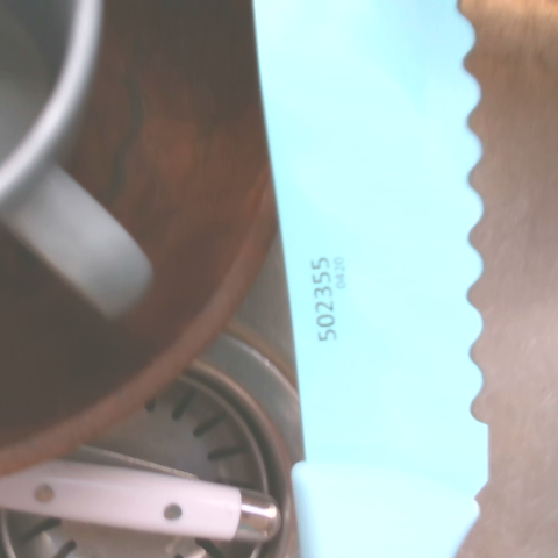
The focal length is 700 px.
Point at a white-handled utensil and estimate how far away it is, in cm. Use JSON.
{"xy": [117, 499], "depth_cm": 19.0}
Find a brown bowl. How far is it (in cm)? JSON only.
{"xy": [162, 291], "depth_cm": 16.9}
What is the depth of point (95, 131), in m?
0.192
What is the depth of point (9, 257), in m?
0.183
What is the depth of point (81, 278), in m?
0.116
